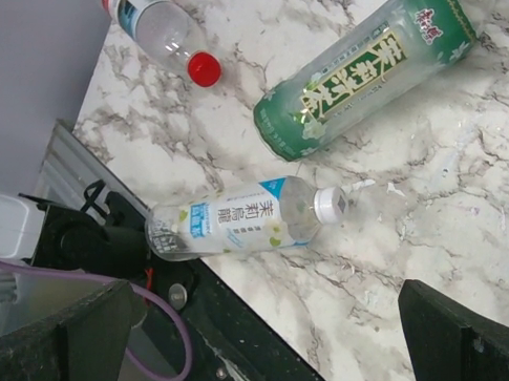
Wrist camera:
Scanning the image column by column from left to right, which do you reach first, the white bottle near (267, 215) or the green bottle near (416, 35)?
=> the white bottle
If the white bottle near (267, 215) were turned to face the green bottle near (416, 35), would it be facing to the right or left in the photo?
=> right
